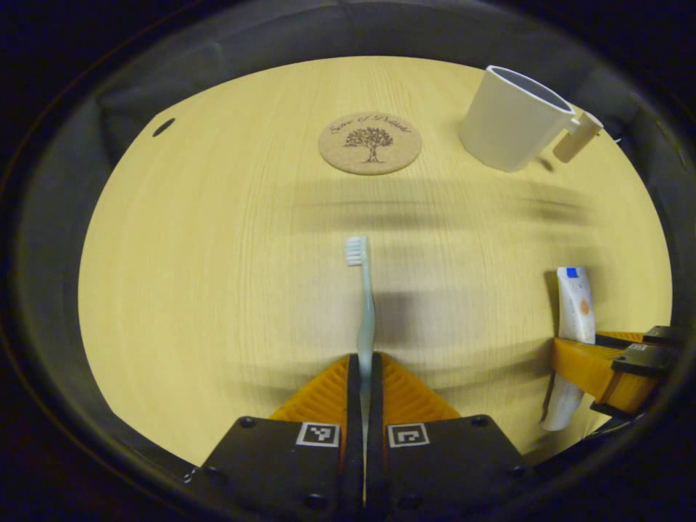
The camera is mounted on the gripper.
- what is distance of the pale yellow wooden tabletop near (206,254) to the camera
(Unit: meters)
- 0.152 m.
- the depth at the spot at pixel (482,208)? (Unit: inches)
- 5.5 in.
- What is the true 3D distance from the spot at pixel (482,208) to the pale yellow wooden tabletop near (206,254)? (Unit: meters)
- 0.208 m.
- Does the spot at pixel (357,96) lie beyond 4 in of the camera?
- Yes.
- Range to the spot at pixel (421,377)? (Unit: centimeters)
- 12.1 cm.
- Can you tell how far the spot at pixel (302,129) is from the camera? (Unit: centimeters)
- 17.3 cm.
